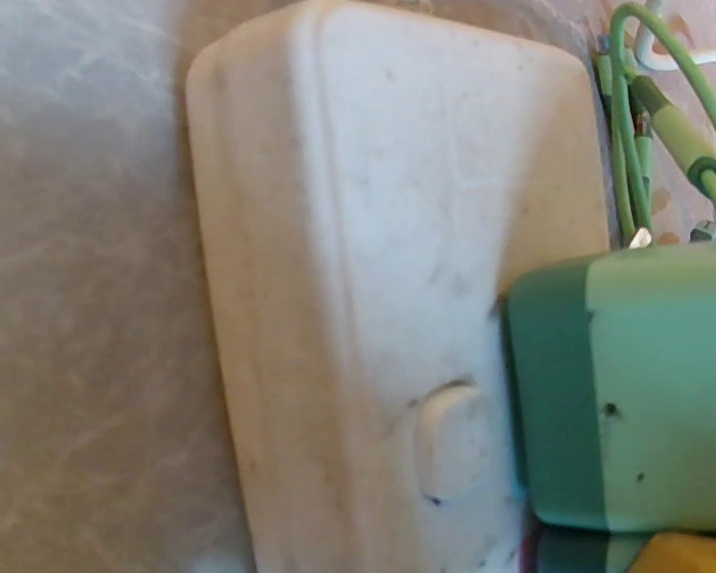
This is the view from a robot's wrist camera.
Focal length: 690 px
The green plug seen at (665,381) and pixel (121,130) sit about 0.084 metres from each other.
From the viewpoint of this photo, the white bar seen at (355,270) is 0.083 metres away.
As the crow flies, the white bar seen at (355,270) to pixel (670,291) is 0.042 metres.
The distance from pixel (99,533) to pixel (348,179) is 0.060 metres.
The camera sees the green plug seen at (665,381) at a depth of 0.088 metres.
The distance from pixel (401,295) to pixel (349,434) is 0.019 metres.
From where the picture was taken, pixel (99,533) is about 0.089 metres away.
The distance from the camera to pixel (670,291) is 0.085 metres.
